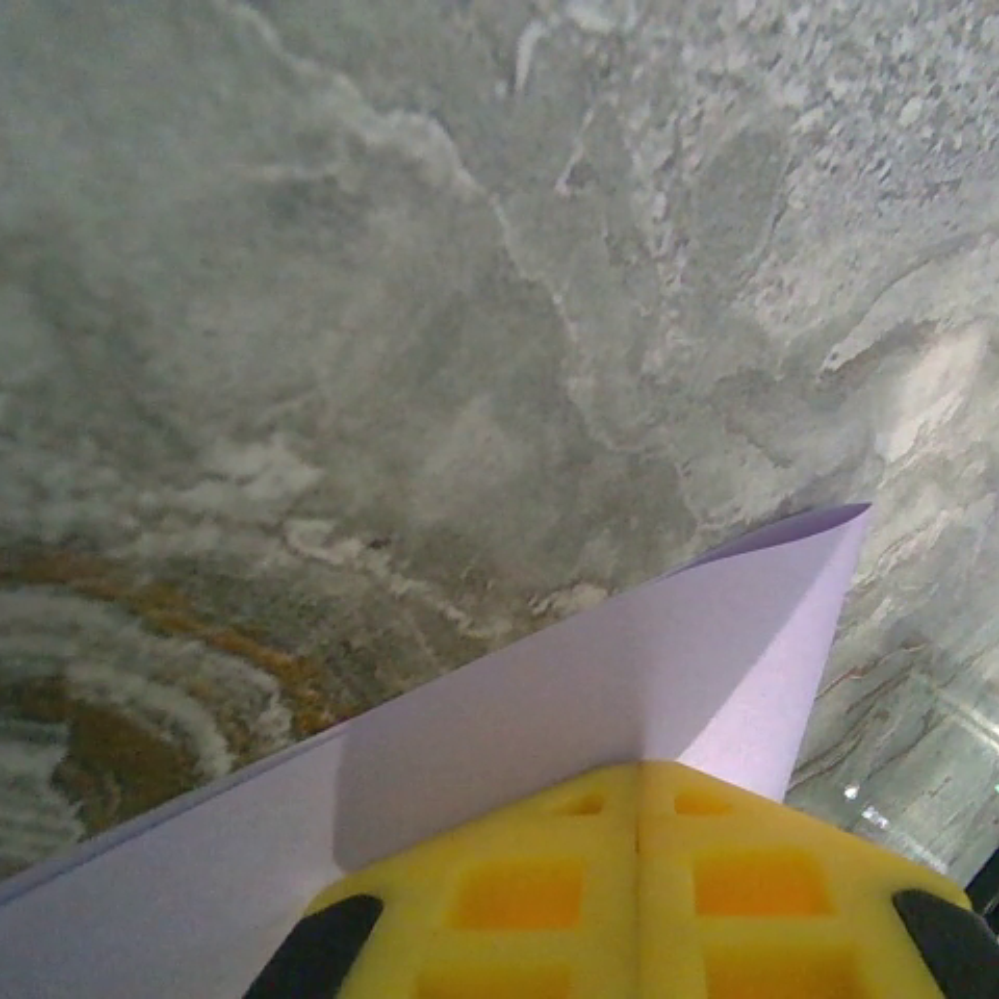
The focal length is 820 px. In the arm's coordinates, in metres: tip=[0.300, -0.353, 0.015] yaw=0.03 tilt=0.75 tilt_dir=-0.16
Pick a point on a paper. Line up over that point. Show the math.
Paper: pixel (694, 667)
Spot straight below the gripper: (620, 799)
Gap right in the picture ≈ 0.010 m
Gap up in the picture ≈ 0.015 m
Picture right, in the arm's axes = (cos(yaw), sin(yaw)) = (cos(0.03), sin(0.03)) = (1.000, 0.030)
Picture up, in the arm's axes = (-sin(yaw), cos(yaw)) = (-0.030, 1.000)
Move = gap right × picture right + gap up × picture up = 0.010 × (1.000, 0.030) + 0.015 × (-0.030, 1.000) = (0.010, 0.015) m
Goal = tip + move = (0.300, -0.353) + (0.010, 0.015) = (0.310, -0.338) m
Length of the move = √(0.010² + 0.015²) = 0.018 m
Lined up to begin with (within 0.02 m)? 0.018 < 0.02, so yes
